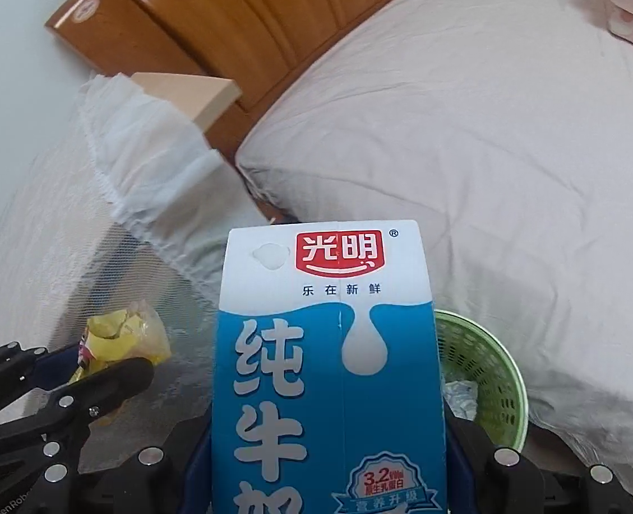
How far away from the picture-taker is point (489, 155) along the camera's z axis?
47.8 cm

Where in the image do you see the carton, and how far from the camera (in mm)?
(328, 398), 83 mm

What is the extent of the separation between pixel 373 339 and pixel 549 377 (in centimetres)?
41.1

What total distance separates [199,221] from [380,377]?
0.222m

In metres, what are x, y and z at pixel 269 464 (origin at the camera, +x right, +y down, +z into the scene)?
(-0.012, 0.051, 0.074)

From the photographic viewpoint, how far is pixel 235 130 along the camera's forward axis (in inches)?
27.99

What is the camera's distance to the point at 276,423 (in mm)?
80

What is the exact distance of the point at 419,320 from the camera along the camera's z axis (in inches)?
3.56

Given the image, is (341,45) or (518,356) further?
(341,45)

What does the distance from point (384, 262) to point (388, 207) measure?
1.408 feet

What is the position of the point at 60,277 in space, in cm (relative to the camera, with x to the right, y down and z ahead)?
(-22.4, 1.0, 24.2)

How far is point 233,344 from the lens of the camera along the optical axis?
0.092m

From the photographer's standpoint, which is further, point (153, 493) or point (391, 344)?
point (391, 344)

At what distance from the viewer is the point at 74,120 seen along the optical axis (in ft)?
1.500

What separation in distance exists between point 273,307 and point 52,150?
0.613 metres

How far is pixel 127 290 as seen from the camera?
0.821 feet

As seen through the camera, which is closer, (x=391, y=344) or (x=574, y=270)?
(x=391, y=344)

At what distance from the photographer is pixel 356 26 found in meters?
0.762

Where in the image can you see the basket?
(490, 381)
